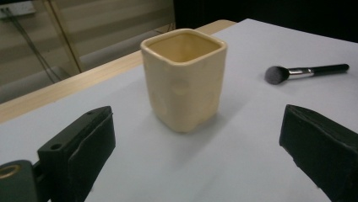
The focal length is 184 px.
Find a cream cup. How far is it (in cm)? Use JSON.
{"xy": [183, 77], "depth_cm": 18.3}
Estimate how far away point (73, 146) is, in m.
0.062
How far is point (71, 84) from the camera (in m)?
0.380
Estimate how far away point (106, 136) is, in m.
0.082
